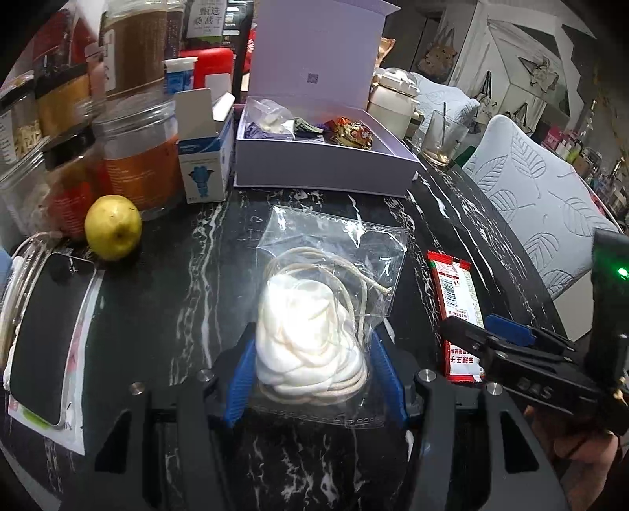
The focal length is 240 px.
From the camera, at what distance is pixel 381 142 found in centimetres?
34.5

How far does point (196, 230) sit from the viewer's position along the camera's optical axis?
200mm

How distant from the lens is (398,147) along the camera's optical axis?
1.005ft

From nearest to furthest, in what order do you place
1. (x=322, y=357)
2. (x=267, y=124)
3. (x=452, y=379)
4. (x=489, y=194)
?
(x=322, y=357) < (x=452, y=379) < (x=267, y=124) < (x=489, y=194)

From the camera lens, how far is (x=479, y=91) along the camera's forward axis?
4.167 ft

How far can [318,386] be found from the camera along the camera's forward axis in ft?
0.287

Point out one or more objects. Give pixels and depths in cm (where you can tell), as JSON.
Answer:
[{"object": "phone", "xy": [47, 334]}, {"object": "open purple box", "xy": [326, 165], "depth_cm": 25.0}, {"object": "black marble table", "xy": [189, 275], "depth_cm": 17.1}, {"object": "yellow apple", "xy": [113, 227], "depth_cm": 13.3}, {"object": "clear bag", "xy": [334, 275]}]

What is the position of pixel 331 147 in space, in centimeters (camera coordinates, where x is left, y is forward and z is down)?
(-1.9, 23.3, -12.6)

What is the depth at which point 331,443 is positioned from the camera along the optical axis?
4.61 inches

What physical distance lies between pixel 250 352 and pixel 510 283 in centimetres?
33.3

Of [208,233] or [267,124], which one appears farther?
[267,124]

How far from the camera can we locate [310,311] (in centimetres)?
10.7

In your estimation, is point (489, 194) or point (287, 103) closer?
point (287, 103)

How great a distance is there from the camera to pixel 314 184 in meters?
0.266

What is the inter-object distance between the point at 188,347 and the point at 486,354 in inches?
7.47

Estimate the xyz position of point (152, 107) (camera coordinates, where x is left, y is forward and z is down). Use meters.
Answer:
(0.129, 0.129, -0.127)

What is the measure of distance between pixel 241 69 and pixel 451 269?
455mm

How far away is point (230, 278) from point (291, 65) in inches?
14.94
